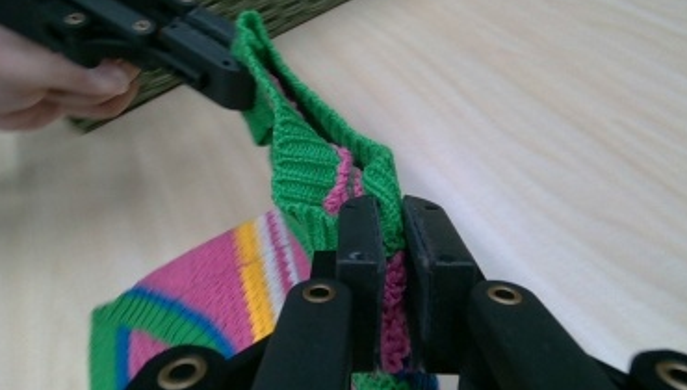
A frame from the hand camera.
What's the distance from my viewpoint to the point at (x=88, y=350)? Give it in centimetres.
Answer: 23.3 cm or so.
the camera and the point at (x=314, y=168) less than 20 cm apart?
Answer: Yes
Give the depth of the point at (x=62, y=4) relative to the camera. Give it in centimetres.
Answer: About 15.8 cm.
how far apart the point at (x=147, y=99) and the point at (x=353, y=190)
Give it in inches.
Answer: ~11.1 in
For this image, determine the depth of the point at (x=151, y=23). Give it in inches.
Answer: I'd say 6.5 in.
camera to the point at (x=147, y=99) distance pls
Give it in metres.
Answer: Looks like 0.352 m.
